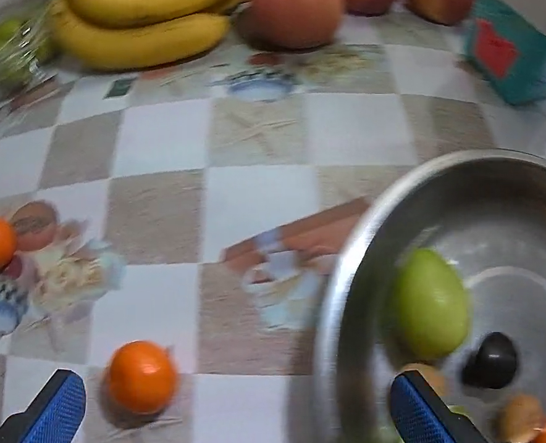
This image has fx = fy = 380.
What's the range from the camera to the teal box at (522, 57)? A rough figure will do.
Approximately 209 mm.
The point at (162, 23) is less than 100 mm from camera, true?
Nope
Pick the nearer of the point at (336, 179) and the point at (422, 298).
Closer: the point at (422, 298)
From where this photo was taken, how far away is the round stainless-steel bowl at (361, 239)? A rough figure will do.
Its depth is about 176 mm.
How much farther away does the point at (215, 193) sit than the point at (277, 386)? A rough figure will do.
Just about 48 mm.
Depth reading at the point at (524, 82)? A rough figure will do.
I'd estimate 227 mm.
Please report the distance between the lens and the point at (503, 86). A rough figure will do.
It's roughly 245 mm from the lens.
